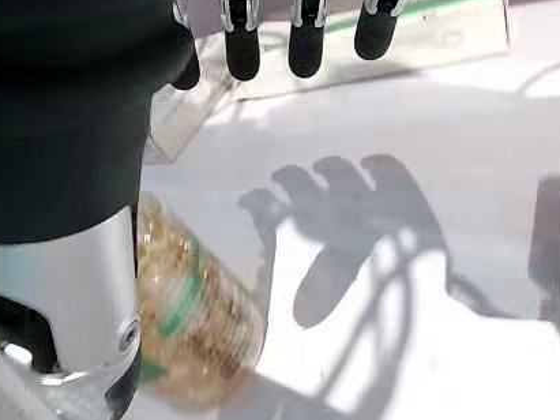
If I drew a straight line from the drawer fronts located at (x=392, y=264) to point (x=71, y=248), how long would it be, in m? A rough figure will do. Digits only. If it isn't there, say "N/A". N/A
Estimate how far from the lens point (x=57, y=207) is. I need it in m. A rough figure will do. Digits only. 0.06
